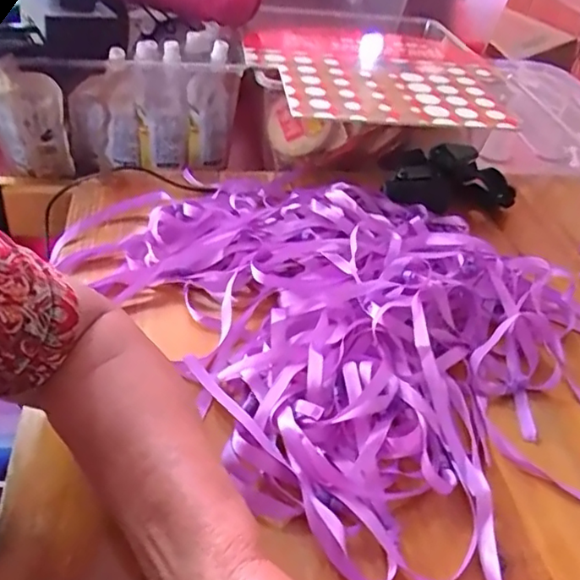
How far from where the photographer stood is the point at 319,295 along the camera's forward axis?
445mm

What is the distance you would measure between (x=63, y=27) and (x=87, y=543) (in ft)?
1.700

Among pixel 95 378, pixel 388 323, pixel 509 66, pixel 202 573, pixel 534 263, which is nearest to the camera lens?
pixel 202 573

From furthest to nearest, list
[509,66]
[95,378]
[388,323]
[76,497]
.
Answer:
[509,66], [388,323], [76,497], [95,378]

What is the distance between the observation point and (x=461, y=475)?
352 mm

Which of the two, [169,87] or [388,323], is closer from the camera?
[388,323]

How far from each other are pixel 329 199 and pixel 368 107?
0.115m

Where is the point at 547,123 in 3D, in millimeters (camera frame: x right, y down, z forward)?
(400, -259, 902)

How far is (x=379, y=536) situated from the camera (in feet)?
1.033

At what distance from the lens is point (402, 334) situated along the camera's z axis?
418 millimetres

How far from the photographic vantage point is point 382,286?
0.439 meters

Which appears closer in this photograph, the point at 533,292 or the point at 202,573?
the point at 202,573

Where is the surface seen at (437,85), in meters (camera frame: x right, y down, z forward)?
(0.159, -0.220, 0.631)

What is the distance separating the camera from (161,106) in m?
0.681

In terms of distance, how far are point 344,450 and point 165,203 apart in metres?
0.308

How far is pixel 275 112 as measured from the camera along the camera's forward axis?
69.1cm

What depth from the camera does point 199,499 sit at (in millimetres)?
242

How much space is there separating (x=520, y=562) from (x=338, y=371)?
15.9 centimetres

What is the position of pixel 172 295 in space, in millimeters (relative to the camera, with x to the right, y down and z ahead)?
(-97, 5, 487)

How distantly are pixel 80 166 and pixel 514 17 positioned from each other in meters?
1.390

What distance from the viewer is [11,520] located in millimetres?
326

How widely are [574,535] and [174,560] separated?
243 mm

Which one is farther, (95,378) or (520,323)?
(520,323)
